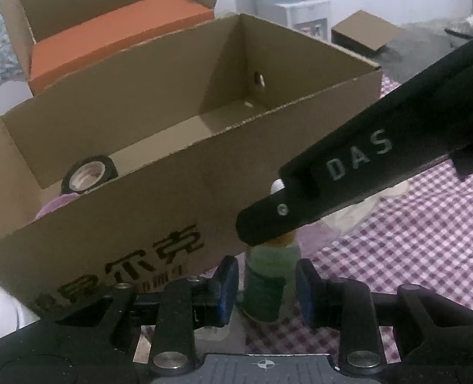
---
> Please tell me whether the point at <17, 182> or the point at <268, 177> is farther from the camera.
point at <17, 182>
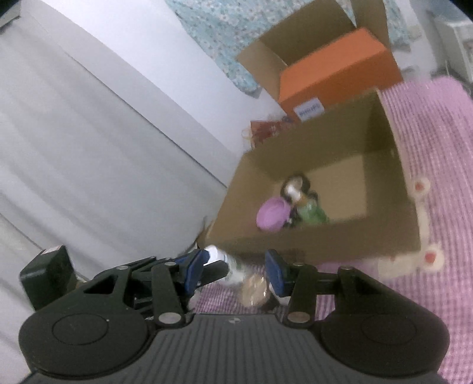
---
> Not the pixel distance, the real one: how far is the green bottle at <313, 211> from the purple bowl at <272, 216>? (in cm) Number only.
12.7
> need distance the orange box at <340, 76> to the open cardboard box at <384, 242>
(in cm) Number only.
53.0
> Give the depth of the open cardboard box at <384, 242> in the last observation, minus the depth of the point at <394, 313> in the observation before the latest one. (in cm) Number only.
11.1
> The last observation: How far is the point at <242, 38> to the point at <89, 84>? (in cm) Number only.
96.1
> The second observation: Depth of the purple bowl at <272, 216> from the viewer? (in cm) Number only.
42.6
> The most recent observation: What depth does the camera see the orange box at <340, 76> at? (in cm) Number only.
51.1
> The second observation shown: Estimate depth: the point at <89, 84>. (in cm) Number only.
95.9
